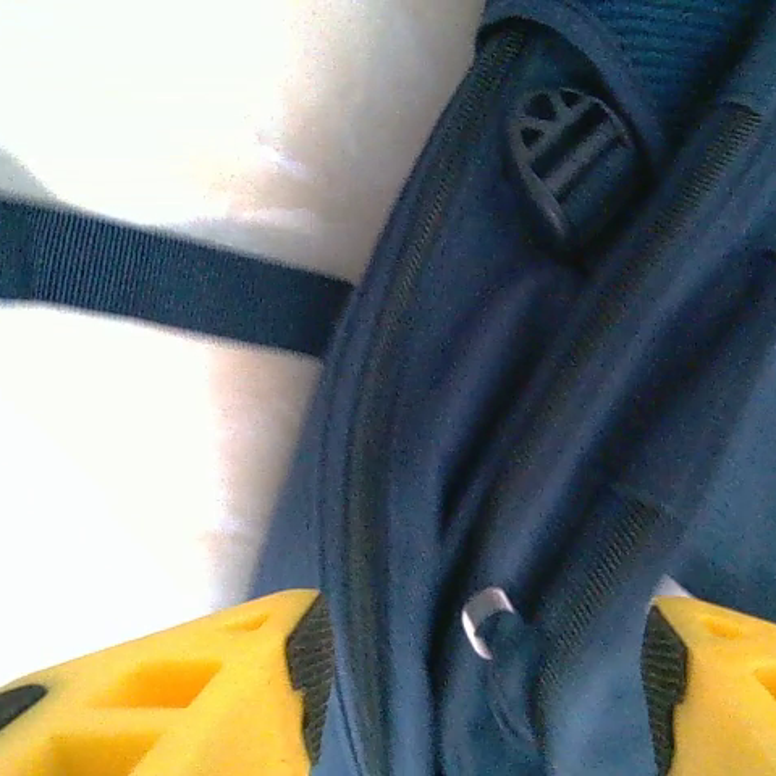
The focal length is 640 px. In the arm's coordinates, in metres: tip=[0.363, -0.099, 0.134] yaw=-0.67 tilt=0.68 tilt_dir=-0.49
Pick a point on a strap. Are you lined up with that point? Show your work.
Strap: pixel (138, 274)
Spot straight below the gripper: (219, 395)
Offset right in the picture ≈ -0.016 m
Offset up in the picture ≈ 0.037 m
Picture right, in the arm's axes = (cos(yaw), sin(yaw)) = (cos(-0.67), sin(-0.67)) = (0.784, -0.621)
Picture up, in the arm's axes = (-sin(yaw), cos(yaw)) = (0.621, 0.784)
Move = offset right × picture right + offset up × picture up = -0.016 × (0.784, -0.621) + 0.037 × (0.621, 0.784) = (0.010, 0.039) m
New position = tip + move = (0.363, -0.099) + (0.010, 0.039) = (0.373, -0.060) m
Length of the move = √(0.010² + 0.039²) = 0.040 m
Lined up (within 0.02 m)? 0.040 ≥ 0.02, so no
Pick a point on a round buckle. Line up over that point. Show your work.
Round buckle: pixel (568, 154)
Spot straight below the gripper: (219, 395)
Offset right in the picture ≈ 0.076 m
Offset up in the picture ≈ 0.067 m
Picture right, in the arm's axes = (cos(yaw), sin(yaw)) = (cos(-0.67), sin(-0.67)) = (0.784, -0.621)
Picture up, in the arm's axes = (-sin(yaw), cos(yaw)) = (0.621, 0.784)
Move = offset right × picture right + offset up × picture up = 0.076 × (0.784, -0.621) + 0.067 × (0.621, 0.784) = (0.101, 0.005) m
New position = tip + move = (0.363, -0.099) + (0.101, 0.005) = (0.464, -0.094) m
Length of the move = √(0.101² + 0.005²) = 0.101 m
Lined up before the move (within 0.02 m)? 0.101 ≥ 0.02, so no
